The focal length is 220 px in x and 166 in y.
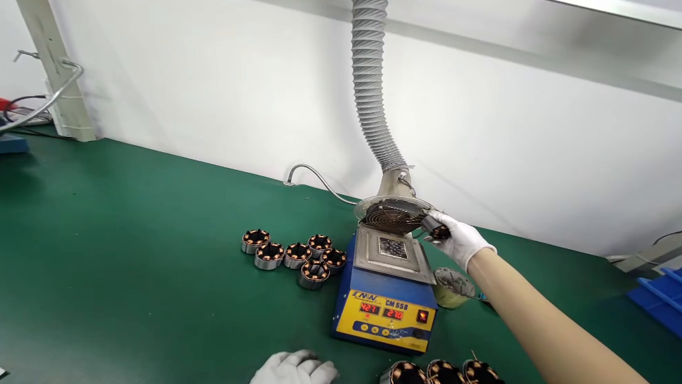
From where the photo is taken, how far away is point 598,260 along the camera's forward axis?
0.85m

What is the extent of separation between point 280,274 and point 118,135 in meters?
0.97

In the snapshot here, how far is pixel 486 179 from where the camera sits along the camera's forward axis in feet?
2.31

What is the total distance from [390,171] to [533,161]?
0.46 metres

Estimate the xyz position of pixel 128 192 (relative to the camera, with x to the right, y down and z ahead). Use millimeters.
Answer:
(-636, 2, 637)

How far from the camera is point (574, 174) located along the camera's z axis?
0.66 metres

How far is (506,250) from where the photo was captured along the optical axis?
94.7 centimetres

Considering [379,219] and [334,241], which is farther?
[334,241]

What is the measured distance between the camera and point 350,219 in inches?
25.49

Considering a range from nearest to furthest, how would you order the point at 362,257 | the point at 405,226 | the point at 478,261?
the point at 478,261, the point at 362,257, the point at 405,226

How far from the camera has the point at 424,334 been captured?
0.33m

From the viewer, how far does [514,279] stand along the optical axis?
276 mm

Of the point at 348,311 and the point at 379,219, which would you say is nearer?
the point at 348,311

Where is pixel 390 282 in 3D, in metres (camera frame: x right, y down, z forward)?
(0.080, 0.194, 0.358)

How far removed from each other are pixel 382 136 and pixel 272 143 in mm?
401

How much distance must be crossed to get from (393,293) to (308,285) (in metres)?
0.16

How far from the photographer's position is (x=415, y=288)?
0.36 metres

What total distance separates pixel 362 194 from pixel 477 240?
1.683 ft

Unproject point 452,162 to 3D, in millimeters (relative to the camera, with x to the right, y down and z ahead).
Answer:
(358, -125, 695)

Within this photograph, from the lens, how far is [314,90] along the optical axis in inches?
24.17

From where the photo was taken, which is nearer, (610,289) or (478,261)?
(478,261)

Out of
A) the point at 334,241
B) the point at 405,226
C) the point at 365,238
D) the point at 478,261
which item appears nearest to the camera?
the point at 478,261

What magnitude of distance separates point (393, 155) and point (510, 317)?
17.76 inches
